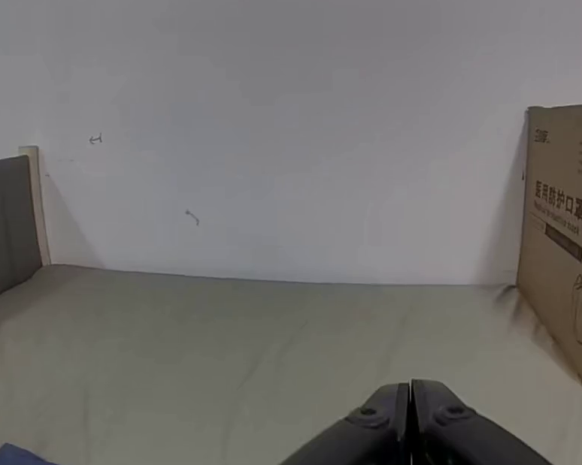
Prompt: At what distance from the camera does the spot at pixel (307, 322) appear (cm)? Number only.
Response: 92.9

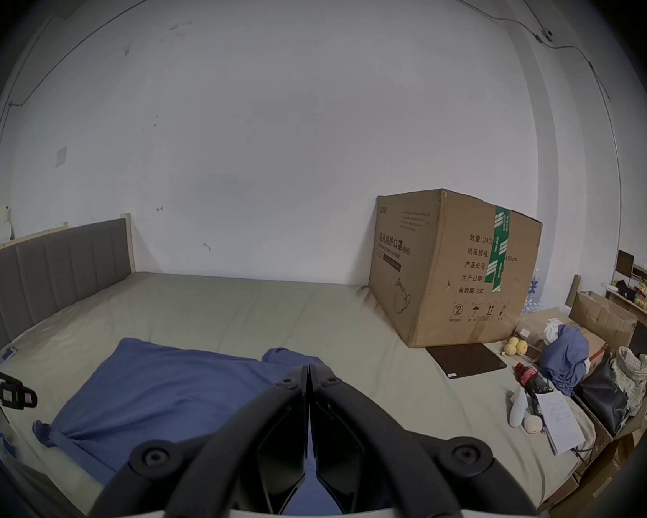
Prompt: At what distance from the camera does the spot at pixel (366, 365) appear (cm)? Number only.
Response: 53.6

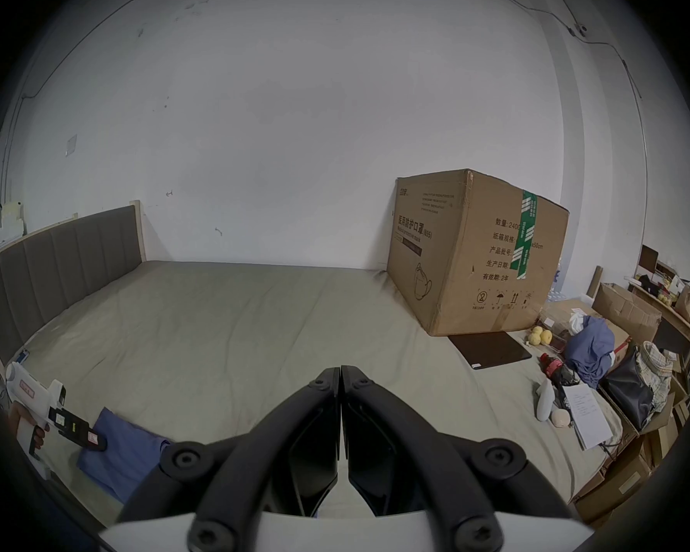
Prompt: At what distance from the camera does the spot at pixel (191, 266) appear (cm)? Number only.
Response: 97.1

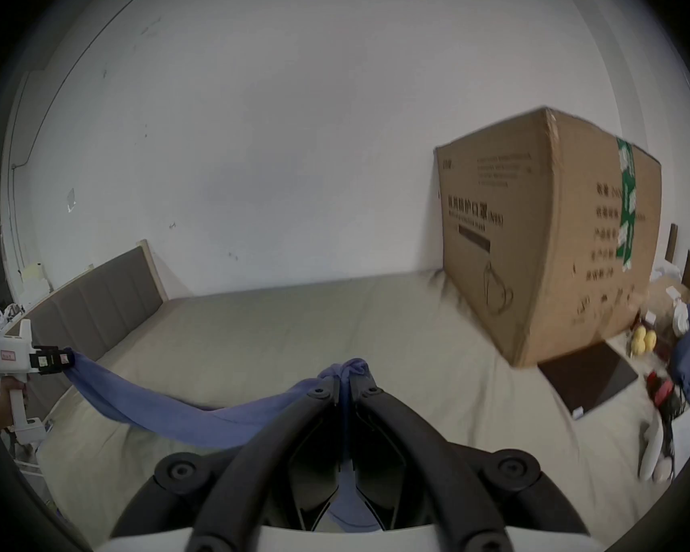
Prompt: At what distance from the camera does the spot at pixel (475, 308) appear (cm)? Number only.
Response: 58.8

